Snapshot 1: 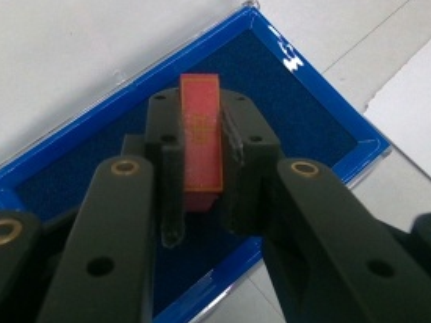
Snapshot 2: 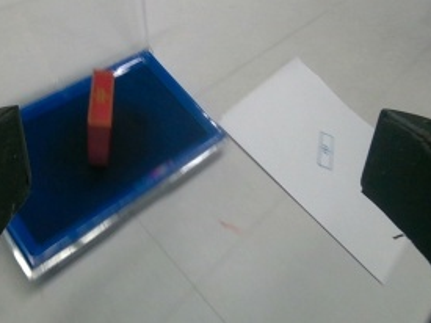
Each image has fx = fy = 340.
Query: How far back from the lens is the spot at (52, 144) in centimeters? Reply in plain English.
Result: It's about 17.8 cm away.
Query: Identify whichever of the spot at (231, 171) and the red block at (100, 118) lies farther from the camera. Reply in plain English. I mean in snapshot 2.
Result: The spot at (231, 171) sits farther back.
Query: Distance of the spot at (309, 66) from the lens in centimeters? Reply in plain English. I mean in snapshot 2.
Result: I'd estimate 29.4 cm.
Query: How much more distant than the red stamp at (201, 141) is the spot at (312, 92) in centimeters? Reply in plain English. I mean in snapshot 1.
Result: 3.8 cm more distance.
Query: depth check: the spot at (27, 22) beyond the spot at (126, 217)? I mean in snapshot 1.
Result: yes
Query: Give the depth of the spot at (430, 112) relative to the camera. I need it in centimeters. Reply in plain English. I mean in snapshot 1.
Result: Maybe 16.5 cm.
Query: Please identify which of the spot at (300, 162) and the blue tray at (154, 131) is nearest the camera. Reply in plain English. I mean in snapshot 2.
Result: The blue tray at (154, 131) is nearer.
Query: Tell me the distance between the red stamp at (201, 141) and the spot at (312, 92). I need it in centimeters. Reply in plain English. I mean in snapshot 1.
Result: The distance is about 6.2 cm.
